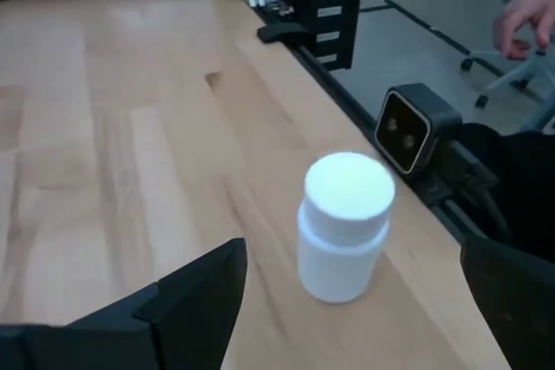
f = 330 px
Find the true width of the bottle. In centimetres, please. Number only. 3.8
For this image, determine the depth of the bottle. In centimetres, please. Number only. 12.3
